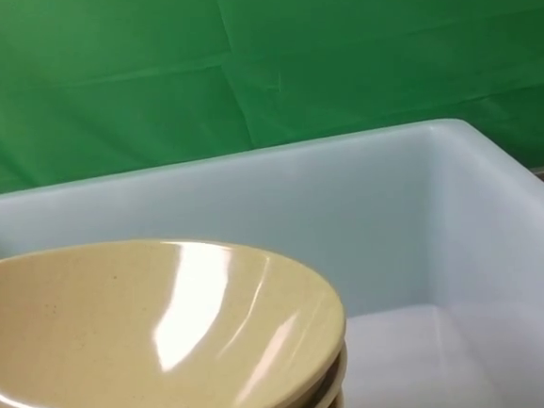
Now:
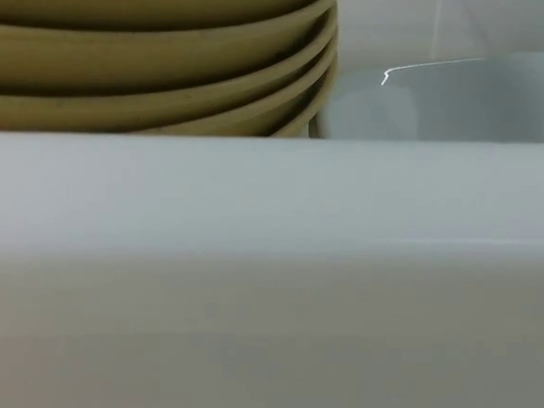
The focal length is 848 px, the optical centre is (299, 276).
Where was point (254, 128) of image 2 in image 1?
out of view
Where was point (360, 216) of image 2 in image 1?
out of view
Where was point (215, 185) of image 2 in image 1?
out of view
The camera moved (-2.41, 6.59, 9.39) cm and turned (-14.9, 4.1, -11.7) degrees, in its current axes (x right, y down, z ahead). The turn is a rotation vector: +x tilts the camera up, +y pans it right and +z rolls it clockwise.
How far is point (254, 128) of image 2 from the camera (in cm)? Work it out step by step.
Match in image 1: out of view, so can't triangulate
Estimated depth ≈ 22.5 cm
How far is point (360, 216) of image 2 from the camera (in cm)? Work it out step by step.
Match in image 1: out of view, so can't triangulate
Estimated depth ≈ 14.6 cm
